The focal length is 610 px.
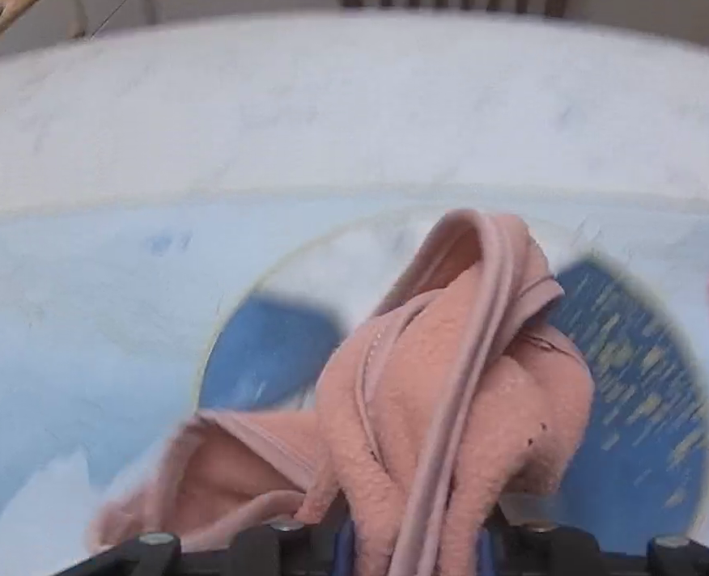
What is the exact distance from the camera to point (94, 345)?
304 millimetres

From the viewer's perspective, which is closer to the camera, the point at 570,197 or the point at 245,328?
the point at 245,328

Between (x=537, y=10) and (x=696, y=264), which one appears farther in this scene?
(x=537, y=10)

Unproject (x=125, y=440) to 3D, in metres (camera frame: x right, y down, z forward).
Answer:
(-0.108, 0.068, 0.263)

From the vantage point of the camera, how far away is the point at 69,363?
29.6 centimetres

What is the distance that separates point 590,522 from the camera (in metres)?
0.221

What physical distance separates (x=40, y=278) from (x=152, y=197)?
91 mm

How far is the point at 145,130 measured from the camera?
447mm

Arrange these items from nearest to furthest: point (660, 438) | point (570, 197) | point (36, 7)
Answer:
1. point (660, 438)
2. point (570, 197)
3. point (36, 7)

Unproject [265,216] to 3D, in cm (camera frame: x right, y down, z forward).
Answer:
(-5.4, -4.4, 36.3)

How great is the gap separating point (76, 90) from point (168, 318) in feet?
1.113

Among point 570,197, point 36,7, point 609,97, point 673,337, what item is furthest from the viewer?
point 36,7

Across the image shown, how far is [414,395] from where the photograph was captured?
12.4 centimetres

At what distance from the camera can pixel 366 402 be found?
13.1cm

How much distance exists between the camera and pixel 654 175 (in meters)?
0.378

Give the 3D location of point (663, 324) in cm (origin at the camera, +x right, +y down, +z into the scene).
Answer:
(16.2, 1.6, 29.0)

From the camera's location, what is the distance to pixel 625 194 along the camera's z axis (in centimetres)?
36.4

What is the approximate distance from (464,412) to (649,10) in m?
1.336

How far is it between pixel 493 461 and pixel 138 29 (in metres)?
1.272

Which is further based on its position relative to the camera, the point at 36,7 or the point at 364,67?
the point at 36,7

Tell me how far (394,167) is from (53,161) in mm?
271

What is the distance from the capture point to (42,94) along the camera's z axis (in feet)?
1.727

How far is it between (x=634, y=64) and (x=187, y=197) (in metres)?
0.414
